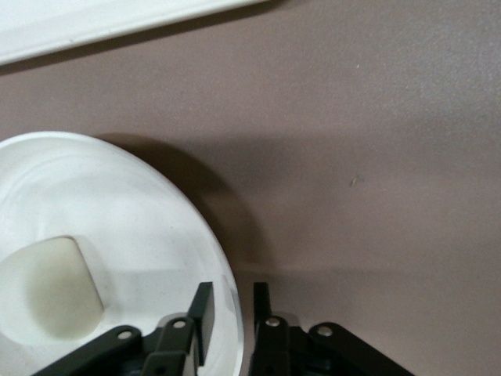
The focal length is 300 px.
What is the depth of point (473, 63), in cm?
12.2
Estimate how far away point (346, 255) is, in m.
0.153
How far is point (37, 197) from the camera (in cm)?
19.1
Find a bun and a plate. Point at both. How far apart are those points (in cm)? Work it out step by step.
Bun: at (47, 290), depth ≈ 16.2 cm
Plate: at (117, 195), depth ≈ 17.9 cm
Gap in the image plane ≈ 5.9 cm
Depth gap = 17.9 − 16.2 = 1.7 cm
Straight-line distance = √(gap in the image plane² + depth gap²) = √(5.9² + 1.7²) = 6.1 cm
